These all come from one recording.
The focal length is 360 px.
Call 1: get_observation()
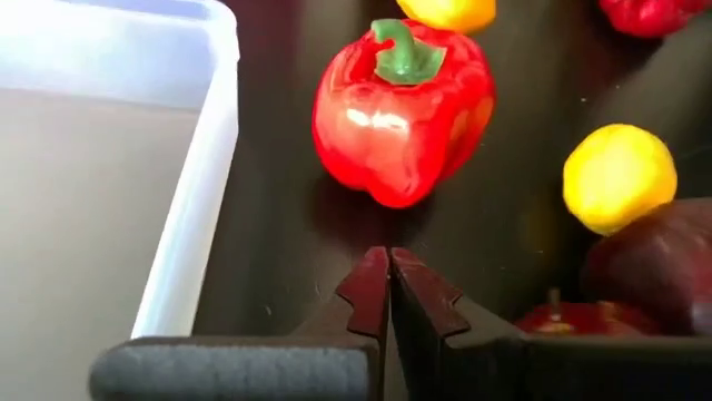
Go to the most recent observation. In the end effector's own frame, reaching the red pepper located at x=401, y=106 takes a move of 0.006 m right, 0.043 m up and 0.042 m forward.
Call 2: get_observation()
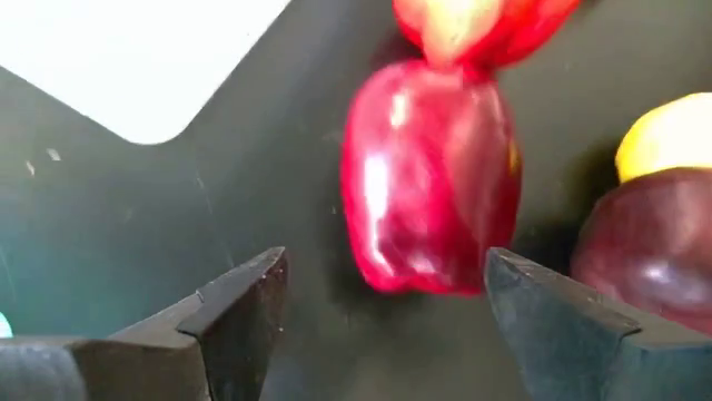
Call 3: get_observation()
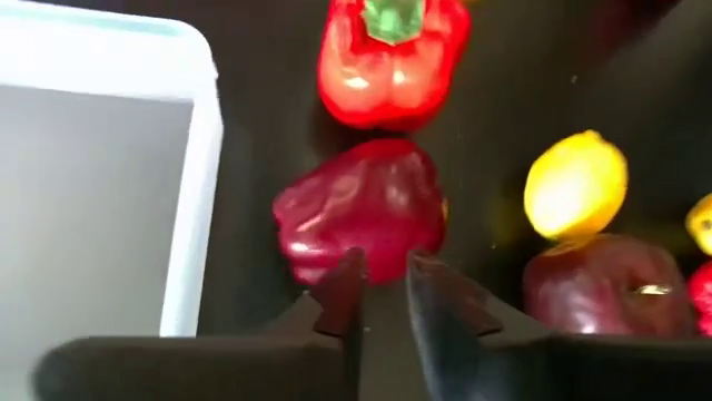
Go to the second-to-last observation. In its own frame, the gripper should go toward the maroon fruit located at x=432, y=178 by 0.015 m right and 0.021 m up.
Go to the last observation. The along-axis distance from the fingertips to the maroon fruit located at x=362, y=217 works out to 0.055 m.
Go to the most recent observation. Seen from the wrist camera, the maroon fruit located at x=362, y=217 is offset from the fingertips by 0.009 m left.
